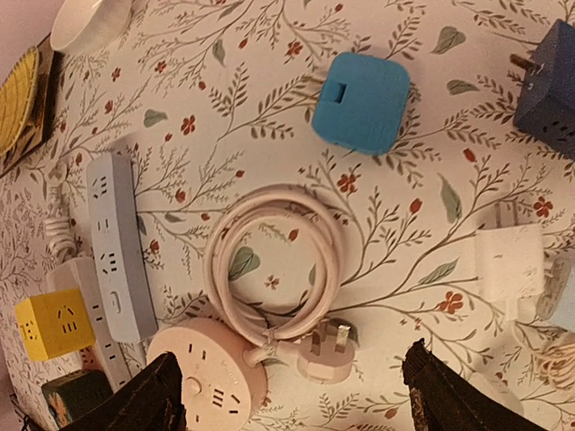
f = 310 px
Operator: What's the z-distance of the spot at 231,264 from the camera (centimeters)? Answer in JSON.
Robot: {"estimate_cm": 22.7}
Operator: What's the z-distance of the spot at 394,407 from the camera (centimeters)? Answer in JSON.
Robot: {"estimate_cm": 18.4}
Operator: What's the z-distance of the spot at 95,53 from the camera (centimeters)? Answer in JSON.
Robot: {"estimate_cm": 30.3}
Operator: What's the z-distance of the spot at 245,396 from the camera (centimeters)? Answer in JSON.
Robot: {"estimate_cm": 19.0}
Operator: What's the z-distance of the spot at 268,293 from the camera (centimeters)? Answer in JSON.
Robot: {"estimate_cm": 21.7}
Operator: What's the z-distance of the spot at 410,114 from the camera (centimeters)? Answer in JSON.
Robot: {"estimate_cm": 18.7}
